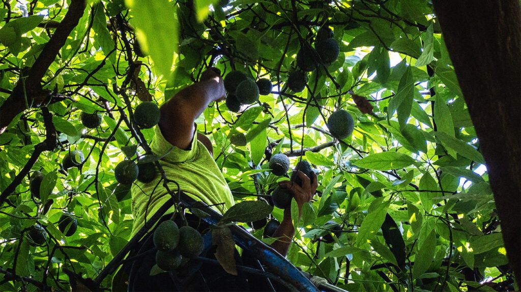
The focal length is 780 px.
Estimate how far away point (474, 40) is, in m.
1.695
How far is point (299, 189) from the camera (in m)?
3.120
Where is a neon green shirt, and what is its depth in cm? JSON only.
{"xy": [185, 174], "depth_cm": 288.3}
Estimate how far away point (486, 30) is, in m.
1.691
